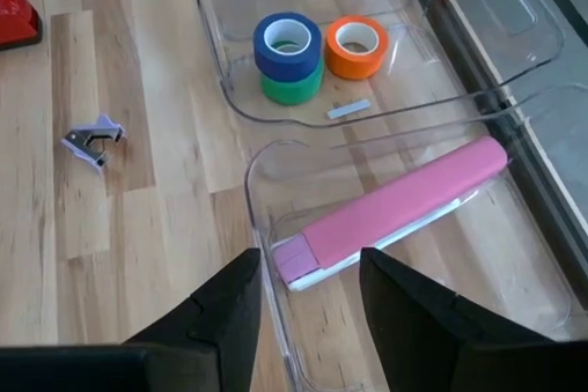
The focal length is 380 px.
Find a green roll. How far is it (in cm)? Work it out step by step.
Position in the image: (285, 93)
Opposite edges: (264, 93), (322, 78)
Size in pixels = √((322 - 264)² + (93 - 78)²) = 60 px
Actual size ≈ 5.8 cm
Distance from the camera = focal length · actual size / size in pixels = 380 · 5.8 / 60 = 36.7 cm
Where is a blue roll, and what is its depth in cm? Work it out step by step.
Position in the image: (285, 29)
Opposite edges: (288, 13), (288, 81)
Size in pixels = 81 - 13 = 68 px
Actual size ≈ 6.4 cm
Distance from the camera = focal length · actual size / size in pixels = 380 · 6.4 / 68 = 35.8 cm
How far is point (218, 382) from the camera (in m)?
0.058
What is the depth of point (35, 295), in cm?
29.4
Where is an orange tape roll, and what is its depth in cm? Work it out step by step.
Position in the image: (354, 31)
Opposite edges: (357, 16), (357, 79)
Size in pixels = 79 - 16 = 63 px
Actual size ≈ 6.4 cm
Distance from the camera = focal length · actual size / size in pixels = 380 · 6.4 / 63 = 38.6 cm
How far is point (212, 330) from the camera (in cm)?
6.2
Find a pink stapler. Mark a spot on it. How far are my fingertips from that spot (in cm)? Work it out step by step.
Where the fingertips would meet: at (316, 263), depth ≈ 10.9 cm
Pink stapler: at (390, 213), depth ≈ 25.3 cm
Ahead = object depth - fingertip depth = 25.3 - 10.9 = 14.4 cm
Right of the fingertips ≈ 6.4 cm
Down from the fingertips ≈ -0.9 cm
Total distance = √(ahead² + right² + down²) = √(14.4² + 6.4² + (-0.9)²) = 15.8 cm
